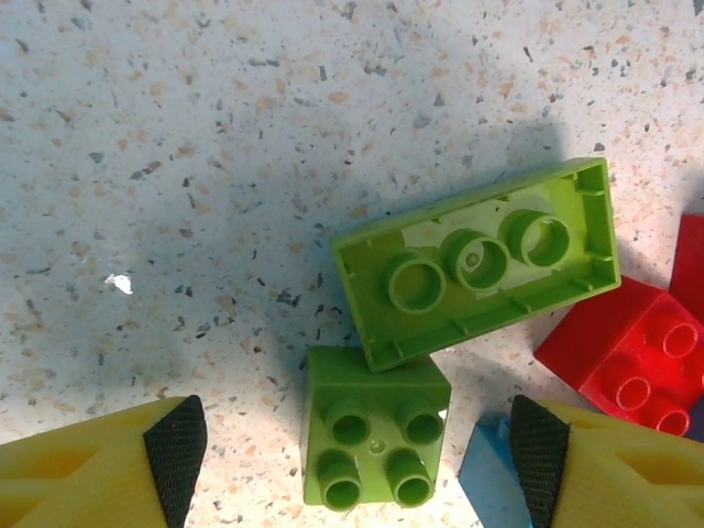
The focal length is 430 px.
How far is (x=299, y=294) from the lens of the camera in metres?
0.105

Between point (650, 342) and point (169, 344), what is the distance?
0.377 ft

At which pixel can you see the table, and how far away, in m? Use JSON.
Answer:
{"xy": [166, 164], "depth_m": 0.093}

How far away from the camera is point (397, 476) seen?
0.323ft

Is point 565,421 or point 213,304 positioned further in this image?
point 213,304

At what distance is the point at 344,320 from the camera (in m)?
0.108

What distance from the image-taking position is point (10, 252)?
0.092 m

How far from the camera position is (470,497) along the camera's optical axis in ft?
0.394

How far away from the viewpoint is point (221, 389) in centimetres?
10.7

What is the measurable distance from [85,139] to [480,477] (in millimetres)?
127

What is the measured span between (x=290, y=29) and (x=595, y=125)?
0.077 meters

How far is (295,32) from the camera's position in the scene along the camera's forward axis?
91mm

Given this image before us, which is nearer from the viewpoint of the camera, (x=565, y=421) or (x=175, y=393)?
(x=565, y=421)

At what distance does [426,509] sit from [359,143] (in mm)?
107

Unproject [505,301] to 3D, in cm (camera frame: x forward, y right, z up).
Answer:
(10.3, 3.7, -0.9)

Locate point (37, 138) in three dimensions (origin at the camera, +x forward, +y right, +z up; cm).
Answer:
(8.8, -6.5, 2.6)

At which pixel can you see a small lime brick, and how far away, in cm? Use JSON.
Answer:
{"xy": [374, 424], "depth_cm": 9.8}

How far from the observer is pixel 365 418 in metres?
0.094
